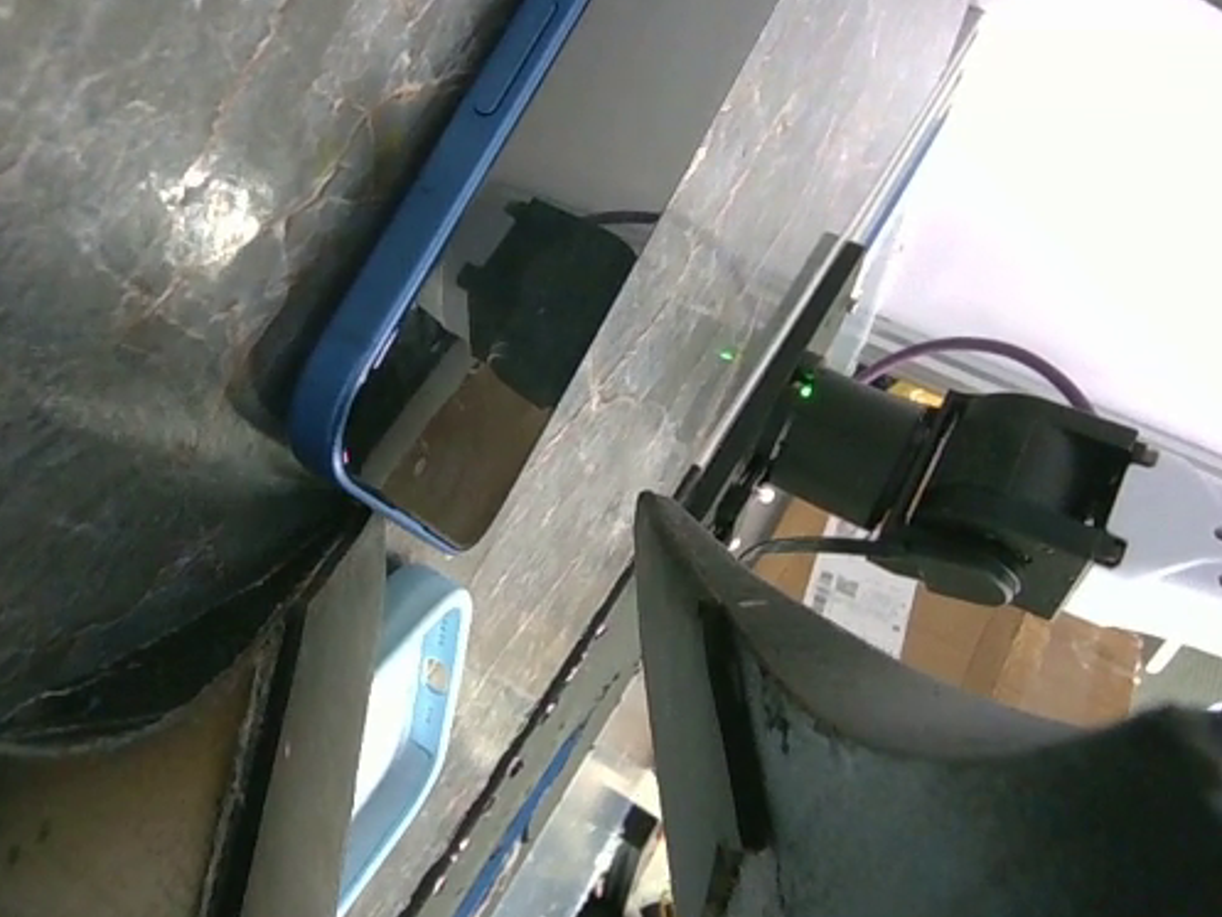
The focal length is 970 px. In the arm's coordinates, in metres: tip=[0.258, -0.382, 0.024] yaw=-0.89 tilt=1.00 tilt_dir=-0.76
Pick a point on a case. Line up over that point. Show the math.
Case: pixel (402, 753)
Where the gripper would land: (459, 486)
Error right in the image ≈ -0.016 m
Error up in the image ≈ -0.072 m
Image right, in the arm's axes = (cos(yaw), sin(yaw)) = (cos(-0.89), sin(-0.89)) = (0.629, -0.777)
Image up, in the arm's axes = (-sin(yaw), cos(yaw)) = (0.777, 0.629)
Move = error right × image right + error up × image up = -0.016 × (0.629, -0.777) + (-0.072) × (0.777, 0.629) = (-0.066, -0.033) m
New position = tip + move = (0.258, -0.382) + (-0.066, -0.033) = (0.192, -0.415) m
Distance to move = √((-0.066)² + (-0.033)²) = 0.074 m
Lined up before moving (within 0.02 m)? 0.074 ≥ 0.02, so no
